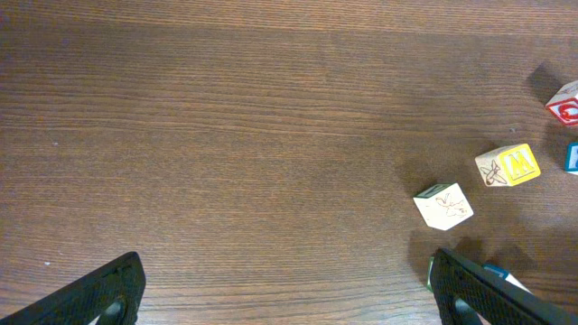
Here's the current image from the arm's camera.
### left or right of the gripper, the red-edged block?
Right

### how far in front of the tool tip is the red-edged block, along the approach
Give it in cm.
About 20.1 cm

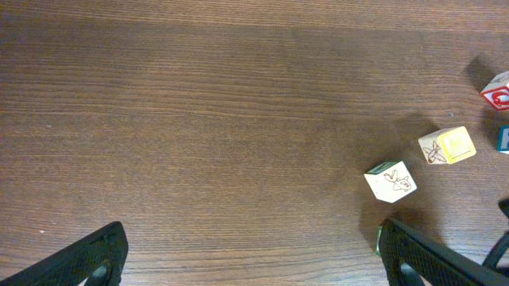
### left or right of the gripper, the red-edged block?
Right

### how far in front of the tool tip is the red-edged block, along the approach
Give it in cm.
About 20.1 cm

